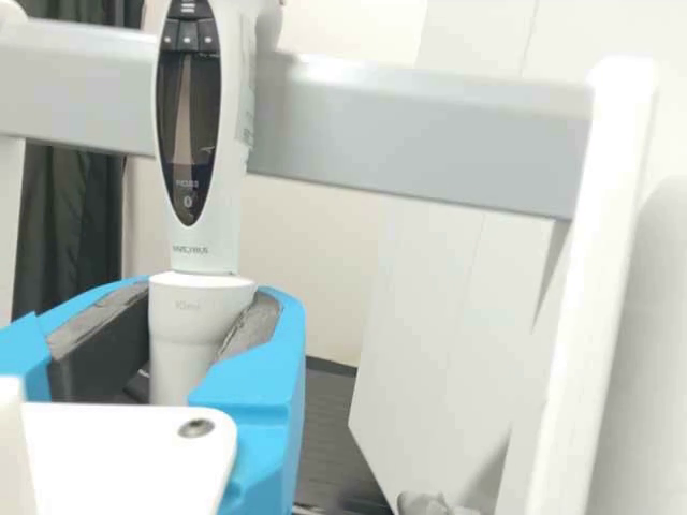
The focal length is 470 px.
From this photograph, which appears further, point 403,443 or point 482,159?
point 403,443

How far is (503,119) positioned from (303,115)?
0.079 m

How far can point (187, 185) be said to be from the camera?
11.2 centimetres

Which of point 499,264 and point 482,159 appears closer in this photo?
point 482,159

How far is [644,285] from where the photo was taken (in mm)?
217

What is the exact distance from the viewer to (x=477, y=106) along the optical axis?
0.181 m

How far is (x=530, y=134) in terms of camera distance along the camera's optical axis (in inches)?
7.04

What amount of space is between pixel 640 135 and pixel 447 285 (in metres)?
0.198

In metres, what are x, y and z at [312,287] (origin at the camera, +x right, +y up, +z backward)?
(-0.079, -0.067, -1.045)

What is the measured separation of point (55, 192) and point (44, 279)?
0.632ft

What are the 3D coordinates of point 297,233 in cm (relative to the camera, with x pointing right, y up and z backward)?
(-11.0, 5.3, -102.9)

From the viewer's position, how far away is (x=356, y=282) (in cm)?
102.1

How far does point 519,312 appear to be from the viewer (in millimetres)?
278

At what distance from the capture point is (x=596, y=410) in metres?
0.174

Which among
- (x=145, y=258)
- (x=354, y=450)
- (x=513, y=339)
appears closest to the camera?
(x=513, y=339)

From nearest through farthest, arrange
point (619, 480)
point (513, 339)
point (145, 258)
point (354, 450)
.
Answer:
point (619, 480)
point (513, 339)
point (354, 450)
point (145, 258)

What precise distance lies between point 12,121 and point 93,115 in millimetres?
41

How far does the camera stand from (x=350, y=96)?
7.32 inches

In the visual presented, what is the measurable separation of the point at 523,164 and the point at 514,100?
25 millimetres

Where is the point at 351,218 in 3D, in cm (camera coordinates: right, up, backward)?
(0.8, 8.3, -99.9)

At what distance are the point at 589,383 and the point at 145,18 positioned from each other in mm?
1101

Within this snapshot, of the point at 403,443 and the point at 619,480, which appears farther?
the point at 403,443

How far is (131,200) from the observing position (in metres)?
1.087
